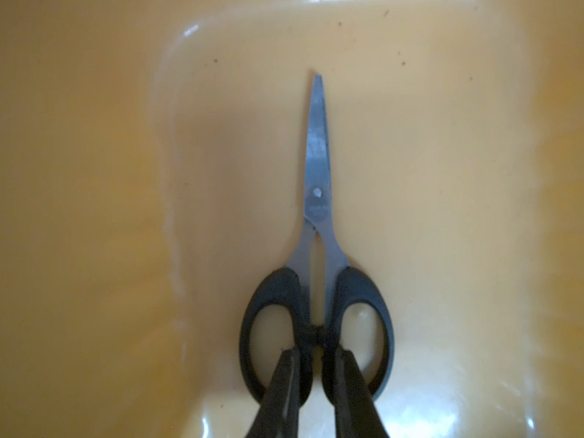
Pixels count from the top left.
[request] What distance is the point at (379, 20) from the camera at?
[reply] About 9.4 cm
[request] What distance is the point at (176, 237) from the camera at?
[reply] About 10.2 cm
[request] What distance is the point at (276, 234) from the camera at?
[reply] About 9.8 cm
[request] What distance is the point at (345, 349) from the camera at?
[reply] About 9.3 cm
